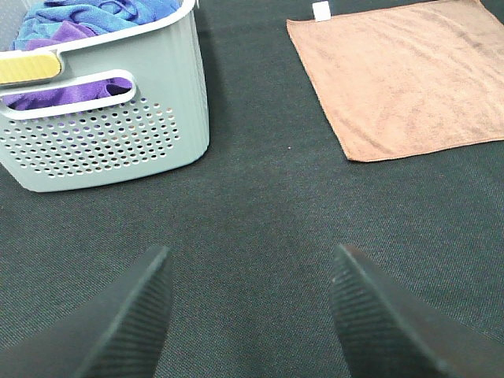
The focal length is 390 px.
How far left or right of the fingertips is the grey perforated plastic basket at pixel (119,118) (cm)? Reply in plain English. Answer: Centering the tool tip on the grey perforated plastic basket at pixel (119,118) calls for a sideways translation of 12.6 centimetres left.
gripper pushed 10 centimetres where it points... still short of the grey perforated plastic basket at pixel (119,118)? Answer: yes
